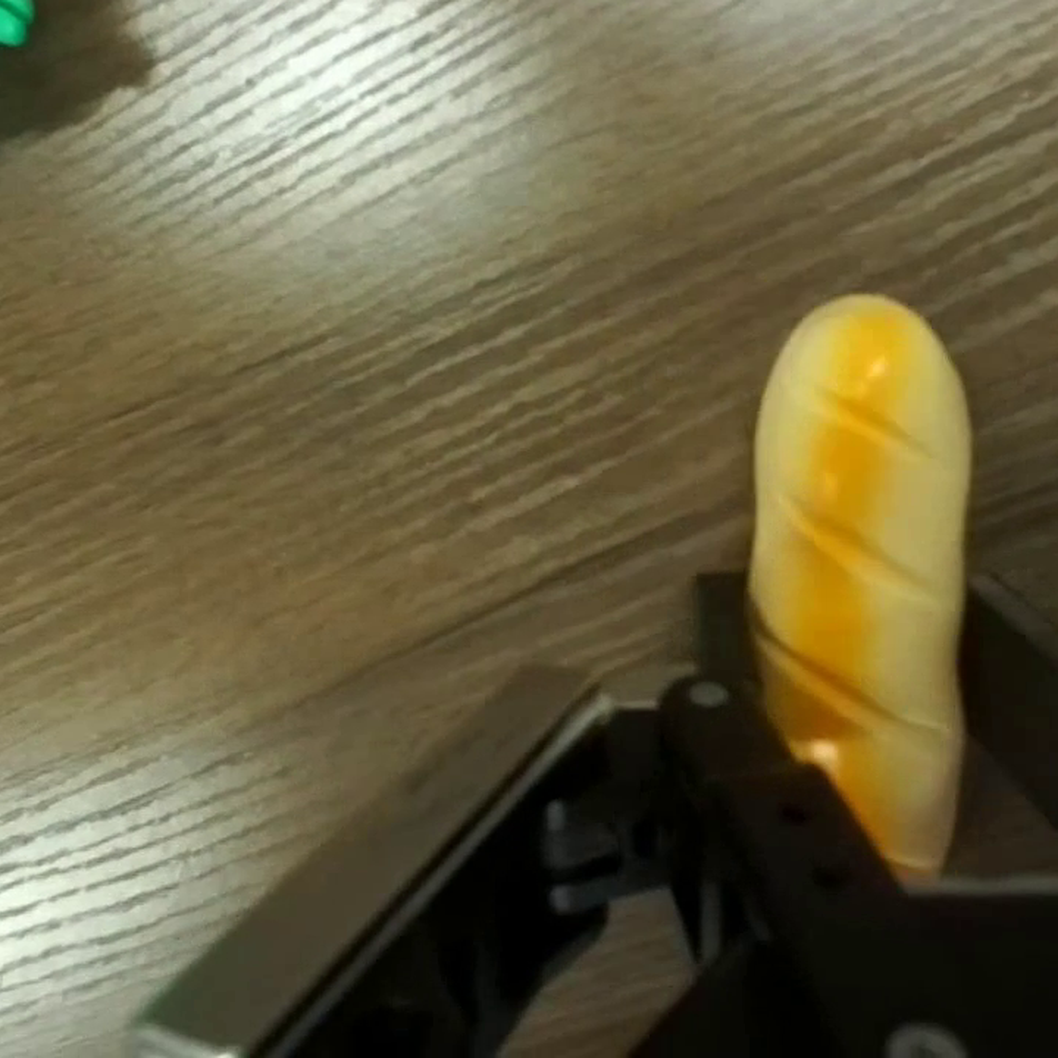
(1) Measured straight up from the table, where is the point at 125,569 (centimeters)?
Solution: Relative to the table, the height of the point at 125,569 is 0.0 cm.
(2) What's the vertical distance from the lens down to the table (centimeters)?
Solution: The camera is 17.1 cm above the table.
